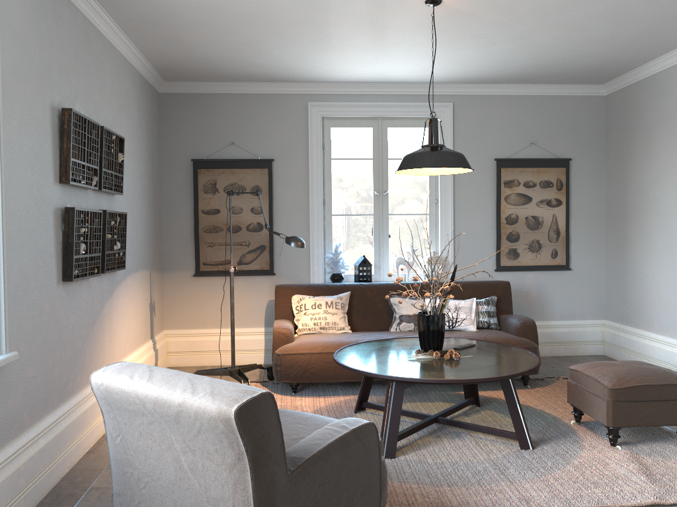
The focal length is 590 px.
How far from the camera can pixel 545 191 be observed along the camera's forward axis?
591cm

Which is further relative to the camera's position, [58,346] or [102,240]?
[102,240]

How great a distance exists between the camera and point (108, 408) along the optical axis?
216 cm

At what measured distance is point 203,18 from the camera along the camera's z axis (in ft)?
12.9

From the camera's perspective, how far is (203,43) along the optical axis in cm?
446

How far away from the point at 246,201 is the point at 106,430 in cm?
365

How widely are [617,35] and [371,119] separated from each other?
230 centimetres

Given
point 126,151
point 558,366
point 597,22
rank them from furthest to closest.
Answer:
point 558,366, point 126,151, point 597,22

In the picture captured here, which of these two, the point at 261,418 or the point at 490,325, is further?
the point at 490,325

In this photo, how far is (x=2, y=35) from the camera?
8.58 ft

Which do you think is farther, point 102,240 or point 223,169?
point 223,169

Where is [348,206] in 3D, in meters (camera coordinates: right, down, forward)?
(0.10, -0.43, 5.85)

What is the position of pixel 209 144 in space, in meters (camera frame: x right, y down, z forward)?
(-1.25, -1.02, 5.69)

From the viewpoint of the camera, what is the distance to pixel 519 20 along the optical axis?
406 centimetres

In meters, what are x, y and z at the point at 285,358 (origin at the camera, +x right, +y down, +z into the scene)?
(-0.40, 0.83, 4.50)

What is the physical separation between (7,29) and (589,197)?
17.3 feet

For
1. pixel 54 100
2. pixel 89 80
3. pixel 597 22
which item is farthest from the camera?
pixel 597 22

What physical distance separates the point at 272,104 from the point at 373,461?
165 inches

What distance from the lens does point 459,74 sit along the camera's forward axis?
5428mm

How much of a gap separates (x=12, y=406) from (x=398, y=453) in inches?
79.0

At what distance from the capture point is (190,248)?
570 cm

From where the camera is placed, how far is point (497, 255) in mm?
5907

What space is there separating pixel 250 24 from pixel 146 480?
311 centimetres
